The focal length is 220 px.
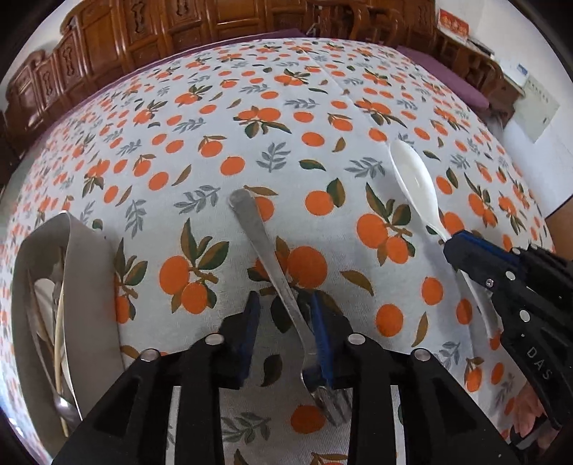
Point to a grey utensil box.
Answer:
[89, 286]

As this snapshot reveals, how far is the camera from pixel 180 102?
22.5 cm

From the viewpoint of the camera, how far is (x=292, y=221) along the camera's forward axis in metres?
0.15

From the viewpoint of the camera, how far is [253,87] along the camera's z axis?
0.23 metres

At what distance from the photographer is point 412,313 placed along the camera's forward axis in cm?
12.5

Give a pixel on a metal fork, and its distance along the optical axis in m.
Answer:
(258, 235), 0.147 m

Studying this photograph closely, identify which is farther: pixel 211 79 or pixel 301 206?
pixel 211 79

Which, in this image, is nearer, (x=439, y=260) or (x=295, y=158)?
(x=439, y=260)

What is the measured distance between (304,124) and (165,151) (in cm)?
14.2

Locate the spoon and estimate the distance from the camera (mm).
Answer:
(411, 175), 127 mm

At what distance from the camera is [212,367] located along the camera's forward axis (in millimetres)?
65

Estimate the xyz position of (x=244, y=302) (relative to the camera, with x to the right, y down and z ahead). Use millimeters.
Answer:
(-26, 36, 130)

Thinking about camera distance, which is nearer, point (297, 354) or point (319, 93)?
point (297, 354)

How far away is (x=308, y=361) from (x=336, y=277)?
0.06 m

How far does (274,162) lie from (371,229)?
93 millimetres

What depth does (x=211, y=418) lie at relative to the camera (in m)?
0.04

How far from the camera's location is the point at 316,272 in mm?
137

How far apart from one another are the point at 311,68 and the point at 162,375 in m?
0.38

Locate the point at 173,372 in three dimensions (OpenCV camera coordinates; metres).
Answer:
(-0.041, 0.047, 0.063)

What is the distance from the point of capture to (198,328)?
0.12 meters
